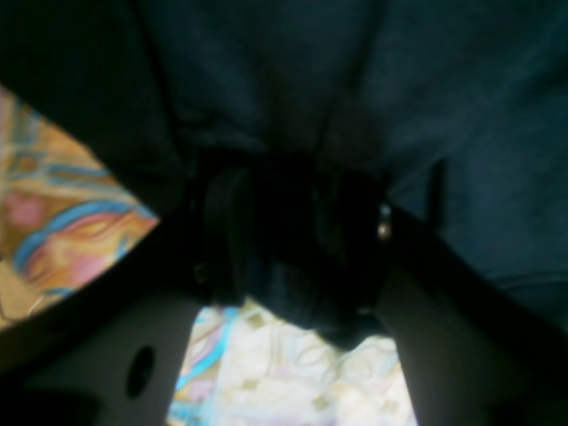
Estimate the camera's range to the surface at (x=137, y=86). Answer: 10.2 cm
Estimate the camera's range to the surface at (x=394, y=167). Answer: 10.7 cm
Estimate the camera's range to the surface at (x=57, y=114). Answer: 10.8 cm
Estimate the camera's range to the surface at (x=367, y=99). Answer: 10.2 cm
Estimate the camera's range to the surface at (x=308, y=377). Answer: 14.6 cm
